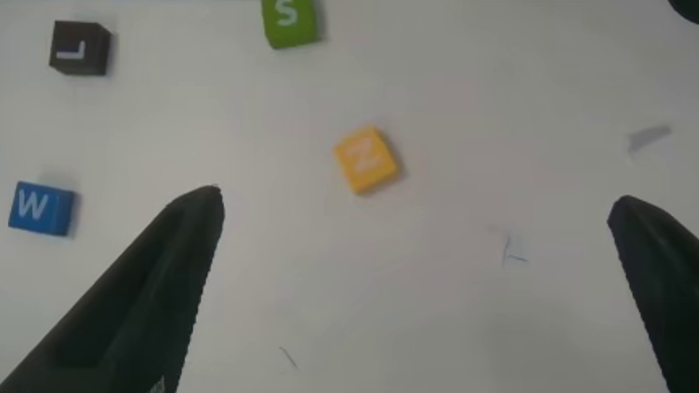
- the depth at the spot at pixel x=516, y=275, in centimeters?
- Estimated at 30.5 centimeters.
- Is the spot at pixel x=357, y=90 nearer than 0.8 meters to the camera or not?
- Yes
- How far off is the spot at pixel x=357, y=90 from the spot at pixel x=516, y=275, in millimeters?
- It's about 148 millimeters.
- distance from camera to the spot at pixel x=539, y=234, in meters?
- The camera is 0.306 meters from the spot at pixel x=539, y=234.
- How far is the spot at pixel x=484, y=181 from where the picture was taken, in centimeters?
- Maybe 31.4 centimeters.
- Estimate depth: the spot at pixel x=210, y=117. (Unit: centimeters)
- The camera is 34.0 centimeters from the spot at pixel x=210, y=117.
